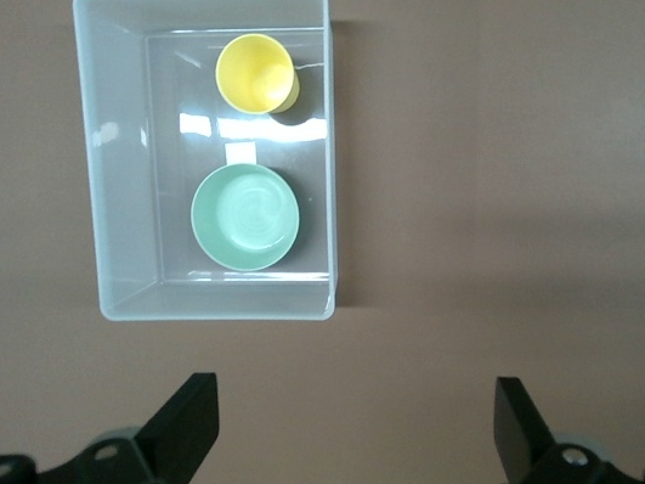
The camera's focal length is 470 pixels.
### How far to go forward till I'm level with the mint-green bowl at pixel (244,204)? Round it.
about 40 centimeters

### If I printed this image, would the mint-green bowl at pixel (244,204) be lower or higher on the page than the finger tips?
higher

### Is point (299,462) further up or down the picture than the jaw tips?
down

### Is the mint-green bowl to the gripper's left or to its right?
left

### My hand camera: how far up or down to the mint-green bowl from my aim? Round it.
5 centimeters up

